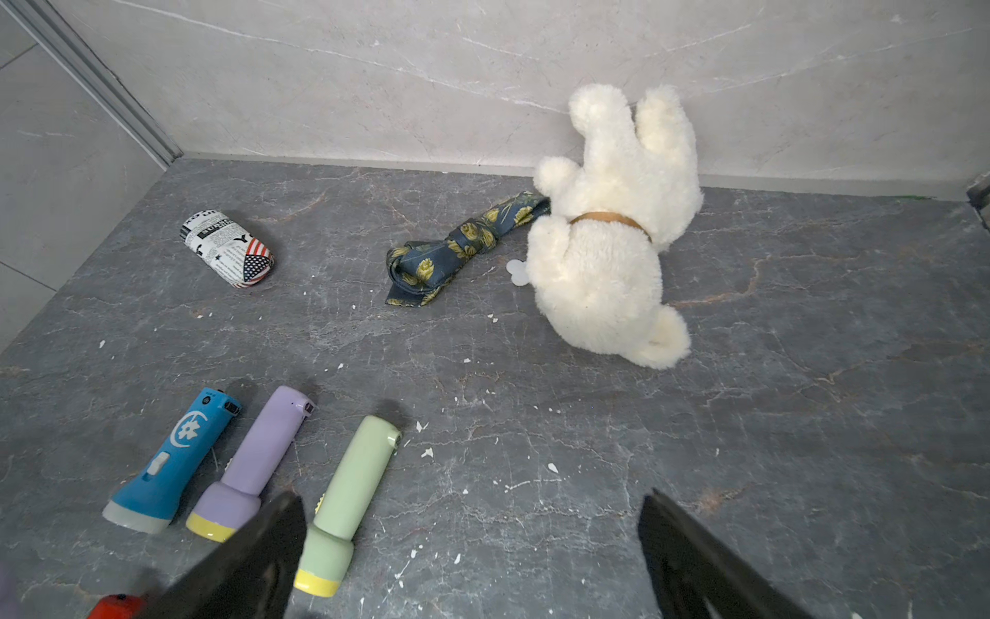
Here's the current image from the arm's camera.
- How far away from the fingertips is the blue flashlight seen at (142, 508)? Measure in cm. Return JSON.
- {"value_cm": 35.5}
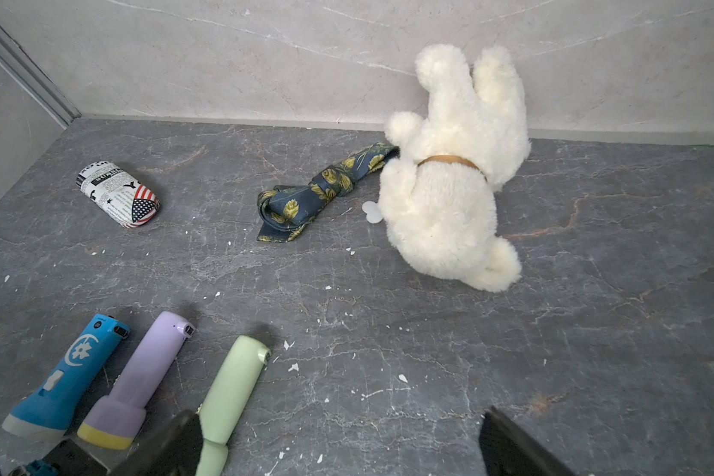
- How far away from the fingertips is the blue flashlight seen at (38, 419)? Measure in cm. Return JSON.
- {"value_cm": 34.9}
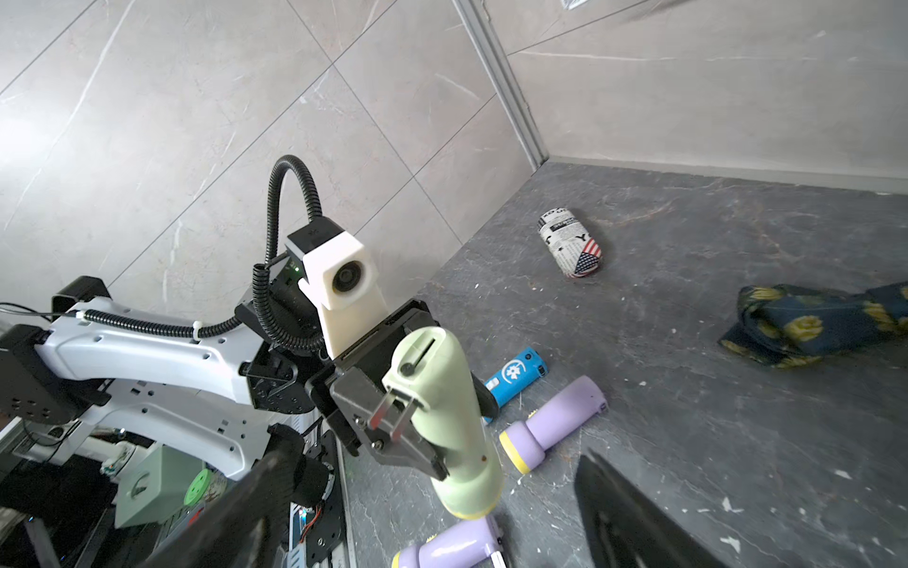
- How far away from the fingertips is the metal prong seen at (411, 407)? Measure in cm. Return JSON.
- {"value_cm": 4.2}
